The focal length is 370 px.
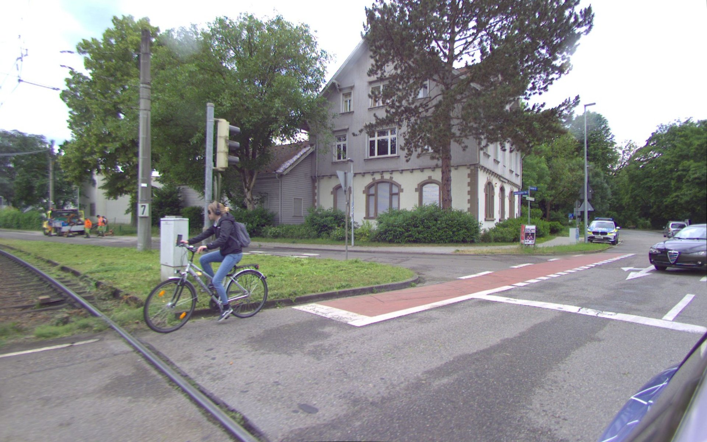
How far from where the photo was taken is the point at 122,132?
22016 millimetres

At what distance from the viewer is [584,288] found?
7.84 m

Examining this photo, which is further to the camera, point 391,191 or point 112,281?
point 391,191

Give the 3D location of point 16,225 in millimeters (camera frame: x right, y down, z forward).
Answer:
(-43405, 1155, 47704)

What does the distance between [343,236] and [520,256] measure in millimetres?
10049

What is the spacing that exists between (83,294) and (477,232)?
1798cm

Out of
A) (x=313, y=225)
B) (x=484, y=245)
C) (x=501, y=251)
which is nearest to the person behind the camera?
(x=501, y=251)

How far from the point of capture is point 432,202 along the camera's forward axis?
21.1m

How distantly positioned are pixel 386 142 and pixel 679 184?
4990 centimetres

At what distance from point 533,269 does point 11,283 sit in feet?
47.3

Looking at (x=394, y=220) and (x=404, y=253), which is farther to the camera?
(x=394, y=220)

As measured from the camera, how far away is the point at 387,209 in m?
22.0

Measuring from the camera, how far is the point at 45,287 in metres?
8.86

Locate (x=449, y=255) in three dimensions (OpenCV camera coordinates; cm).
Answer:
(436, 160, 1583)

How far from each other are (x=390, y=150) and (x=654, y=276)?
23.7m

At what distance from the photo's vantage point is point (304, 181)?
29.2m

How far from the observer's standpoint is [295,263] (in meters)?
11.3

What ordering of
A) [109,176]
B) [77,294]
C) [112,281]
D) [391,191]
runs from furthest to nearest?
1. [109,176]
2. [391,191]
3. [112,281]
4. [77,294]

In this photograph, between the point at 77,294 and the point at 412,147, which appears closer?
the point at 77,294

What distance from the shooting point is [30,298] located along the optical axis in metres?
7.47

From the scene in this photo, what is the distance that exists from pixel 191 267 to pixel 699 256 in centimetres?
1267

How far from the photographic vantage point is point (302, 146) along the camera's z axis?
3011 centimetres

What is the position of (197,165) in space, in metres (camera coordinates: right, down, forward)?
(-10.65, -3.47, 25.79)
